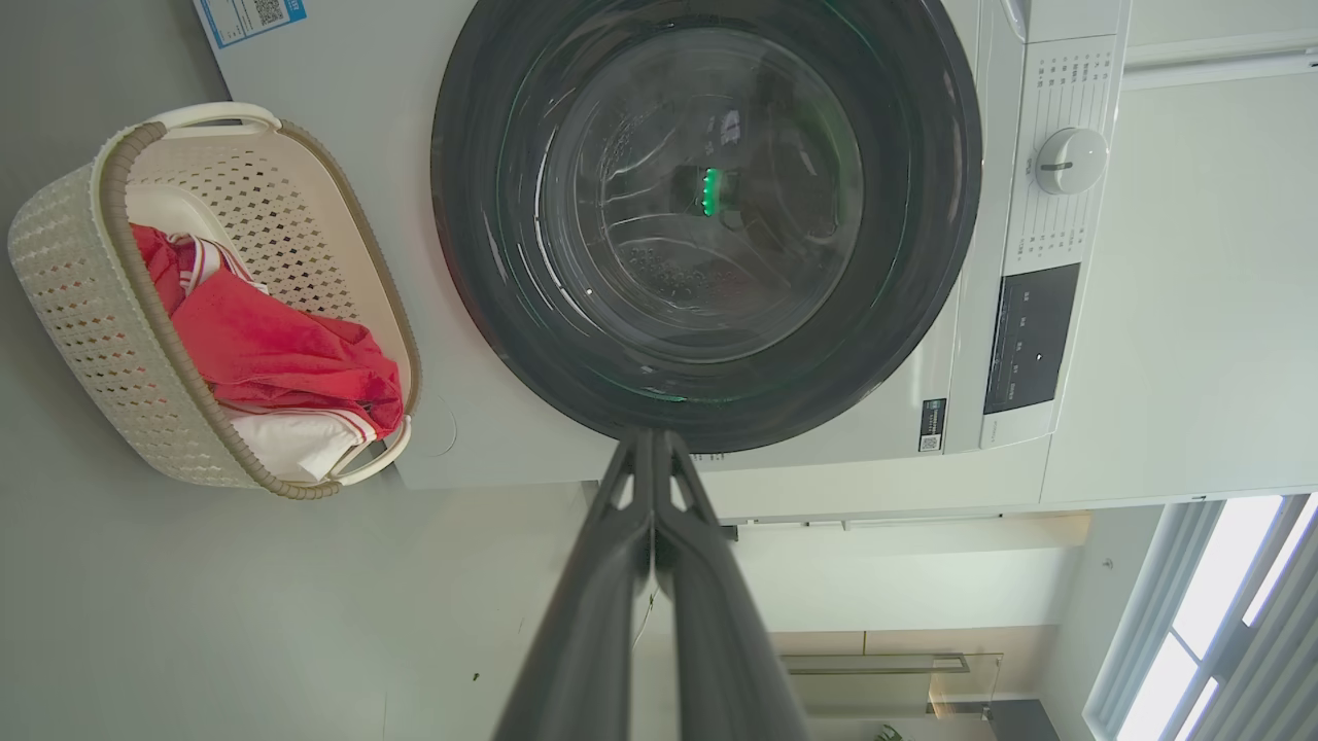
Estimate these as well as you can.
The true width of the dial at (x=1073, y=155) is 52 mm.
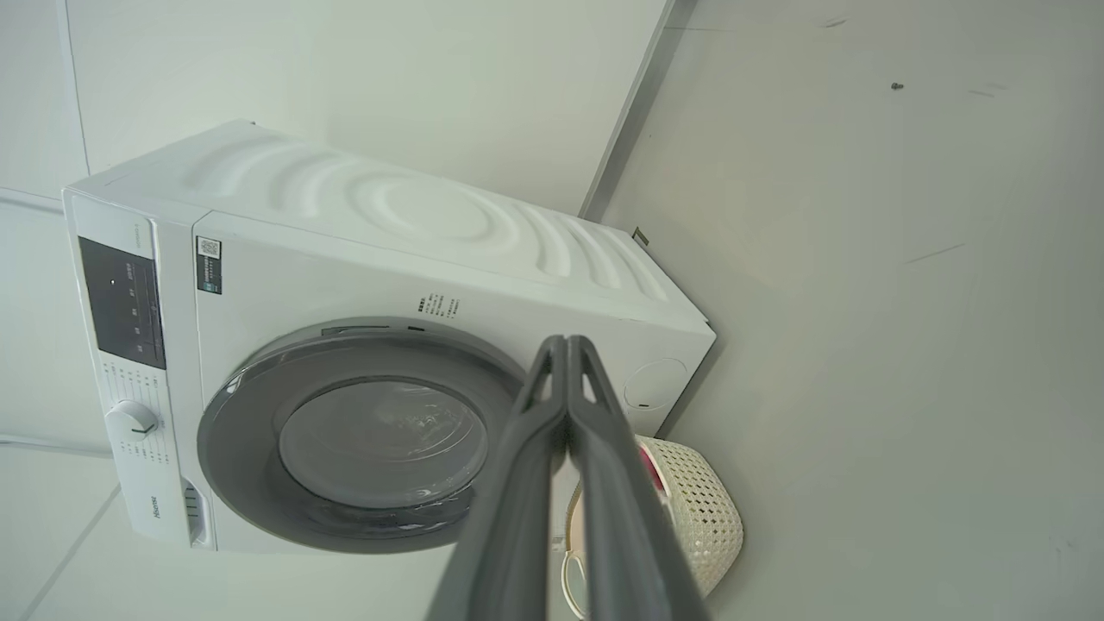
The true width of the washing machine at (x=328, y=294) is 743 mm.
